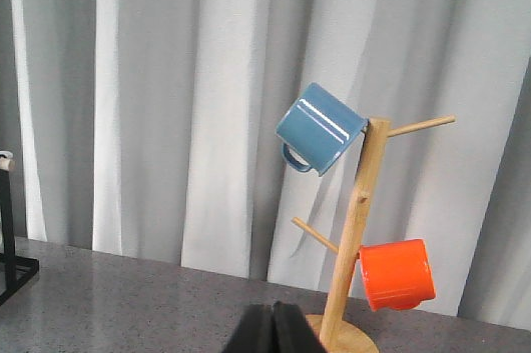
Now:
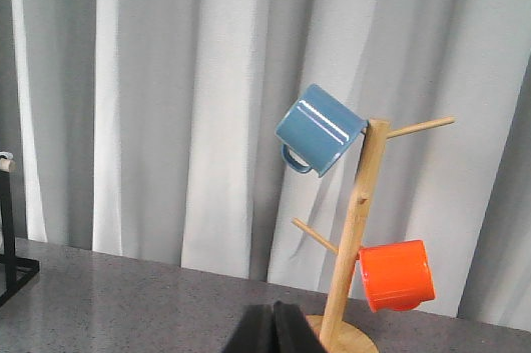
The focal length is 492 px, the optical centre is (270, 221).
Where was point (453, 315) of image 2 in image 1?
[453, 314]
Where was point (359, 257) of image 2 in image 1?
[359, 256]
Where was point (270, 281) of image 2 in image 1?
[269, 280]
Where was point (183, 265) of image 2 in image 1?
[183, 264]
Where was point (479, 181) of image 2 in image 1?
[479, 180]
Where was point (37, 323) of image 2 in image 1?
[37, 322]
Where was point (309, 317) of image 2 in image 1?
[308, 316]
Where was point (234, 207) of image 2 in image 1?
[235, 206]
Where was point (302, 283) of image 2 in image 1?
[302, 282]
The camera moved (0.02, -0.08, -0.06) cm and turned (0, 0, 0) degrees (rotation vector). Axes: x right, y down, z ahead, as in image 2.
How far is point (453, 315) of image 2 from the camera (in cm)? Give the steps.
Same point in image 1: (453, 314)
Lens distortion: small
Corrected for the turn = (453, 314) rotated by (0, 0, 0) degrees = (453, 314)
Disparity in y = 314 − 315 = -1 px, too small to triangulate
Estimated depth ≈ 71.7 cm
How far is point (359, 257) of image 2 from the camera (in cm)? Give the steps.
Same point in image 1: (359, 256)
Lens distortion: small
Corrected for the turn = (359, 256) rotated by (0, 0, 0) degrees = (359, 256)
Disparity in y = 256 − 257 = -1 px, too small to triangulate
Estimated depth ≈ 54.3 cm
